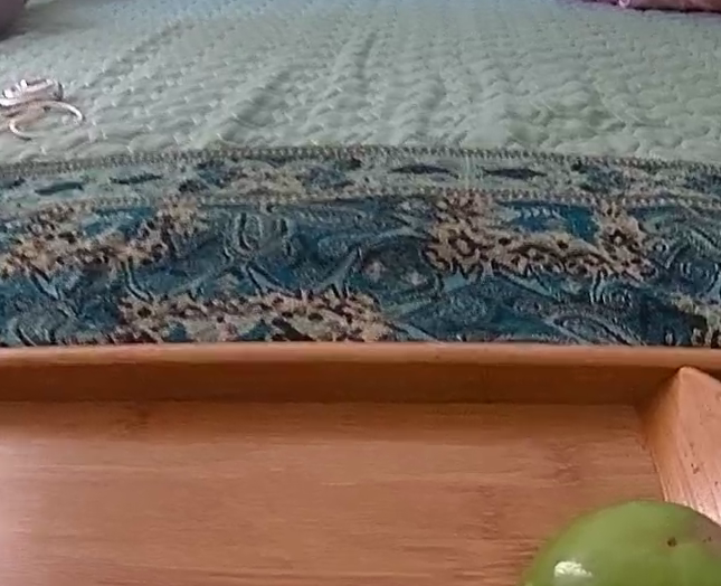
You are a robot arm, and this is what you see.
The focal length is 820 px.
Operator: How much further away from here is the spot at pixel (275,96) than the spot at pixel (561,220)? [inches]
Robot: 9.7 inches
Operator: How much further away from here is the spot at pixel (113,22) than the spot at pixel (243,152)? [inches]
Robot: 24.1 inches
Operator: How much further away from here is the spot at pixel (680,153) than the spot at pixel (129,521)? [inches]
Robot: 11.8 inches
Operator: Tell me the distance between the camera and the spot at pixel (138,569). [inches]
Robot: 8.4 inches
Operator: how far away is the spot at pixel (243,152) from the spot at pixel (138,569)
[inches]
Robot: 13.9 inches
